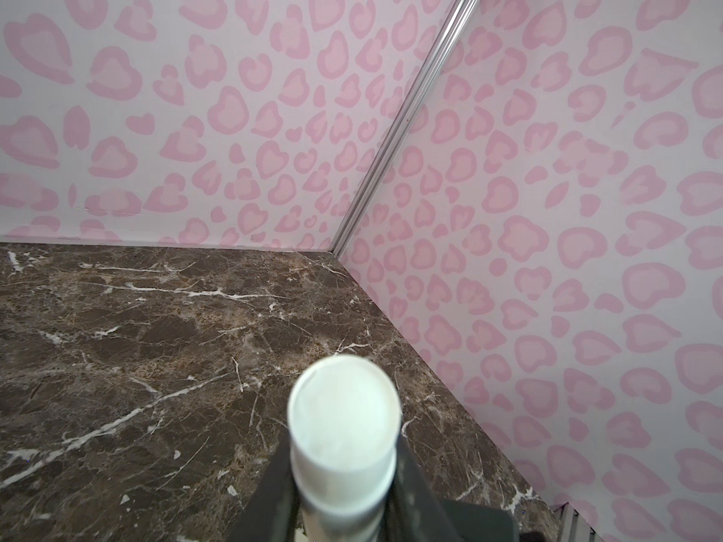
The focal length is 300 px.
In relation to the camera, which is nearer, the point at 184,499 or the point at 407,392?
the point at 184,499

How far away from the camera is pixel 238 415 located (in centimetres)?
37.3

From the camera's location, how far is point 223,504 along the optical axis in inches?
11.72

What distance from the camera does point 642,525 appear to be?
1.739 feet

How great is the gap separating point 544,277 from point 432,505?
0.644m

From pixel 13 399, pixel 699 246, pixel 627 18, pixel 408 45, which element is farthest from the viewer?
pixel 408 45

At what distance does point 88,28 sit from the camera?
34.6 cm

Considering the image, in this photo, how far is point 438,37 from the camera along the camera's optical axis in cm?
69.8

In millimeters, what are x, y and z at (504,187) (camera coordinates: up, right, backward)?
(162, 294, -651)

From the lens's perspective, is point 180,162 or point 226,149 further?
point 226,149

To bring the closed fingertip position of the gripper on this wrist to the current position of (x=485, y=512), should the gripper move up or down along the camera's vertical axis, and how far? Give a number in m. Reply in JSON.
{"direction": "down", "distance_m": 0.049}

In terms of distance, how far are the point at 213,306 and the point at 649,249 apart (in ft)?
2.345

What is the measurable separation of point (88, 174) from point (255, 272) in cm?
30.0

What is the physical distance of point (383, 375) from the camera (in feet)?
0.223

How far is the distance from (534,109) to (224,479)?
0.759m

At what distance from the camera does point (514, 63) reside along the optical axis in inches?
24.94

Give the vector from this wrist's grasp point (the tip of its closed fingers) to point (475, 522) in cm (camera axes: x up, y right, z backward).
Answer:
(-4.8, 5.5, -3.7)

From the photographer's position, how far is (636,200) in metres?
0.534

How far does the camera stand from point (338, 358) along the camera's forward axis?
0.223ft

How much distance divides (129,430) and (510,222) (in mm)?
692

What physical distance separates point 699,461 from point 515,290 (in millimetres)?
335

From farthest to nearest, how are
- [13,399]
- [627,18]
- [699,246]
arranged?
[627,18]
[699,246]
[13,399]

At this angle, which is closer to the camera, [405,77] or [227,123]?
[227,123]

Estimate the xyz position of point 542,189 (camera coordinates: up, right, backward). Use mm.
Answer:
(148, 348, -612)

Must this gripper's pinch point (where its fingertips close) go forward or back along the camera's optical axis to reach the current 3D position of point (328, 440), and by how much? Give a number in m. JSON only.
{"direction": "back", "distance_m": 0.035}

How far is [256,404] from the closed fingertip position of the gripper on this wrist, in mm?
351

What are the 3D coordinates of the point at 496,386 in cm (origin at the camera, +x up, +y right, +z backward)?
(-22.7, 28.2, -66.2)
